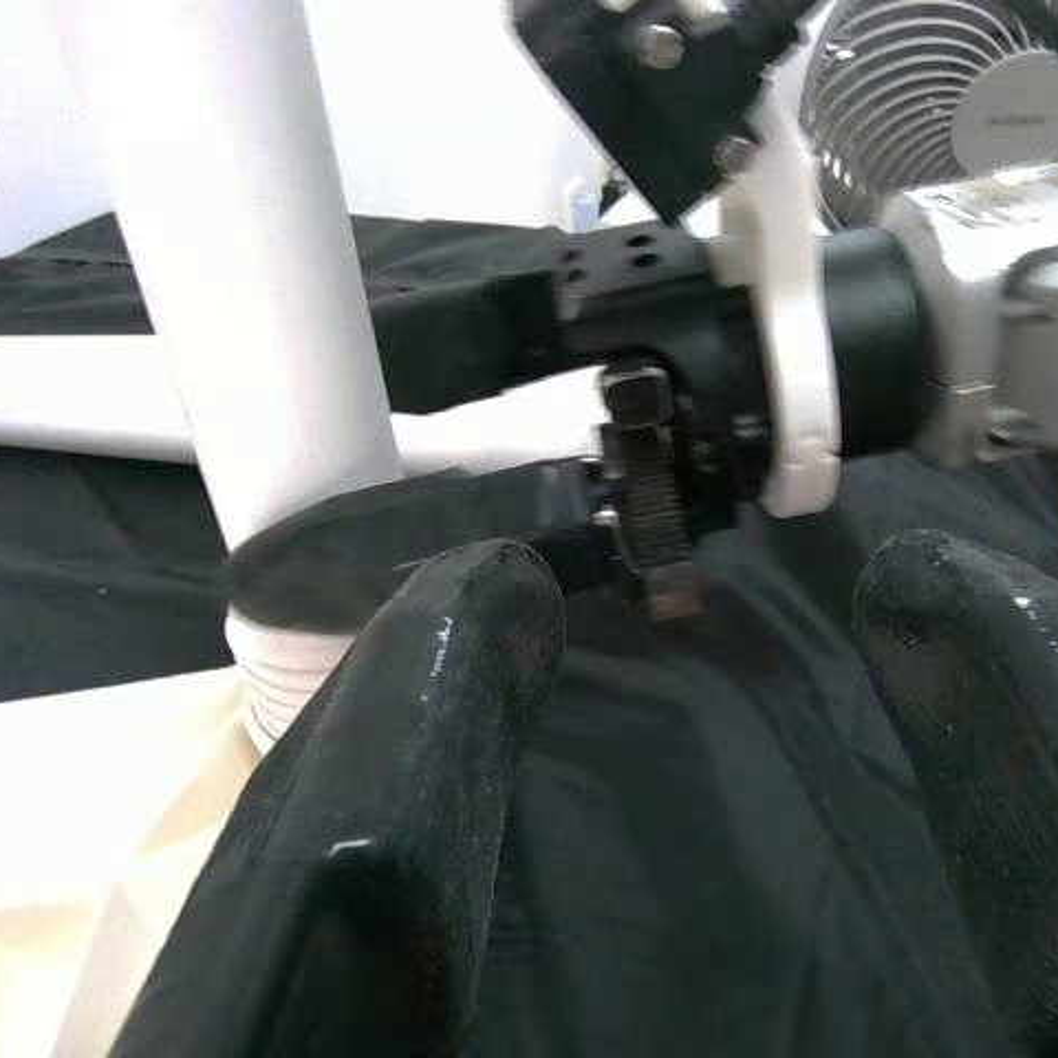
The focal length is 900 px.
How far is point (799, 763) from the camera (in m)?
0.22
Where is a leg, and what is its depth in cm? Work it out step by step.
Position in the image: (236, 285)
Endpoints: (137, 275), (345, 208)
Size in the image = sqrt((345 - 137)^2 + (275 - 208)^2) = 219 px
Actual size: about 3.8 cm
Distance from the camera = focal length * actual size / size in the image = 900 * 3.8 / 219 = 15.6 cm
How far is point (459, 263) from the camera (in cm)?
52.2
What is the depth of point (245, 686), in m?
0.18
